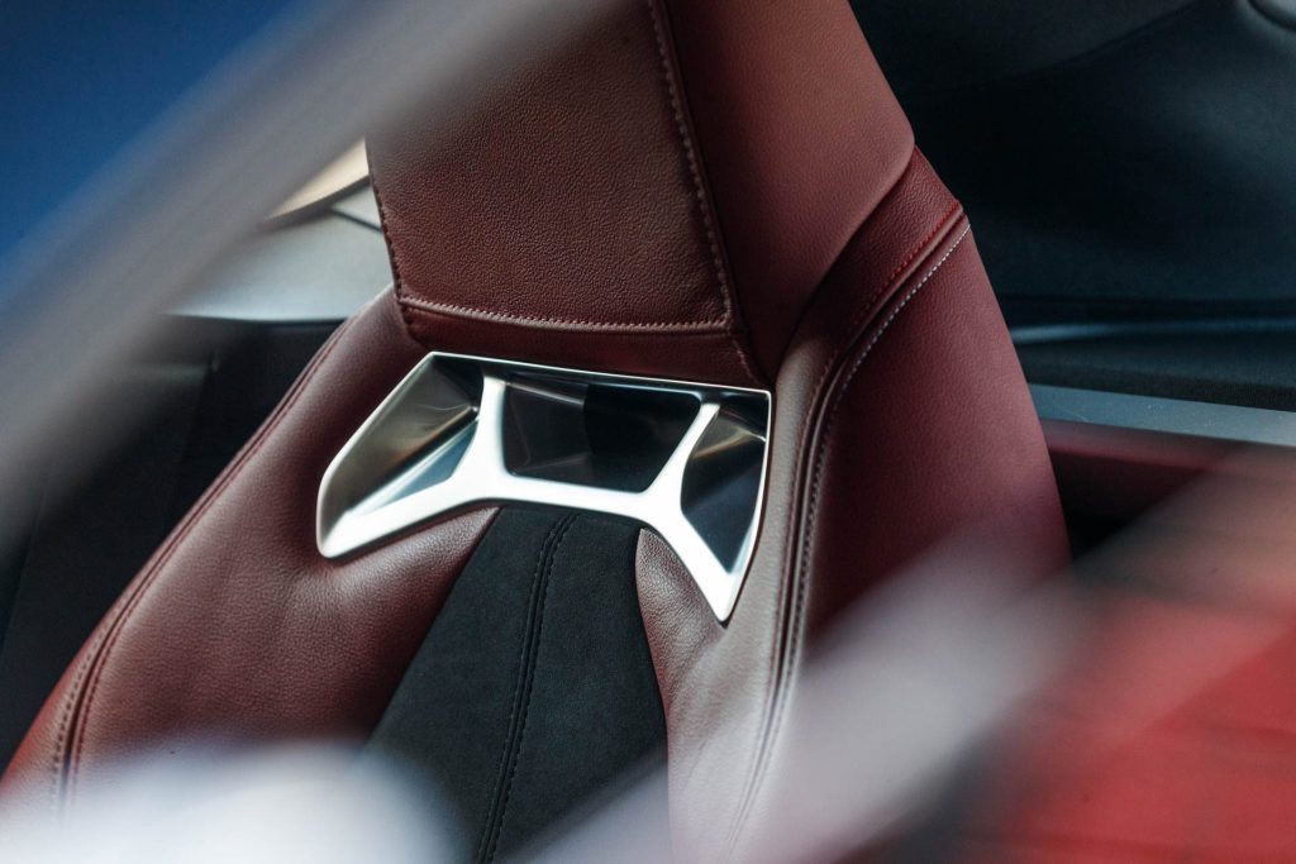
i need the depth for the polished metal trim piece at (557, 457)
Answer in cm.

about 95.0 cm

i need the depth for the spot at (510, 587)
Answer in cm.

about 97.2 cm

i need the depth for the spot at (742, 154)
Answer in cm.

about 77.2 cm

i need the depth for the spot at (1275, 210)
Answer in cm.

about 122.3 cm

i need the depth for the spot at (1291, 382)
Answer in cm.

about 114.5 cm

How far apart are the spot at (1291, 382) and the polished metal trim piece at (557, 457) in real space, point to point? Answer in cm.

about 48.1 cm

